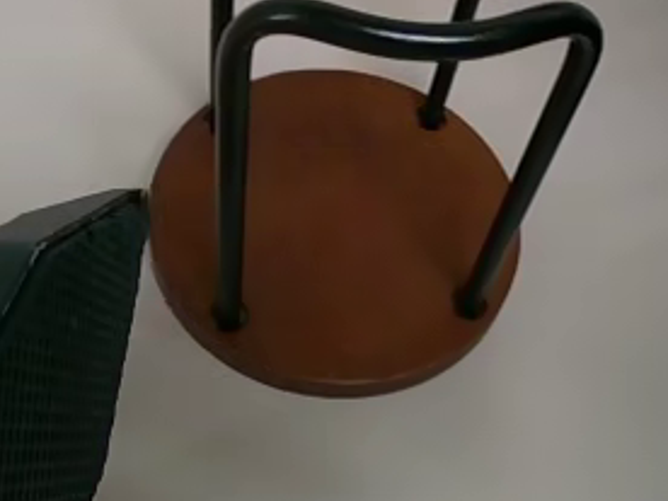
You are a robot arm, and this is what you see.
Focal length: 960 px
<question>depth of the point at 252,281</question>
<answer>25.2 cm</answer>
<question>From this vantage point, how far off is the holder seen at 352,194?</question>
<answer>26.9 cm</answer>
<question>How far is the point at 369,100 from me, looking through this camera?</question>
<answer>28.7 cm</answer>
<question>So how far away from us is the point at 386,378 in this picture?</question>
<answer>24.3 cm</answer>
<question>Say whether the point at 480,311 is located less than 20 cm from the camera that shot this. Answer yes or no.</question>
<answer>no</answer>
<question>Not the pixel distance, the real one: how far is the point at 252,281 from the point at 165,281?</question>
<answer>2.2 cm</answer>
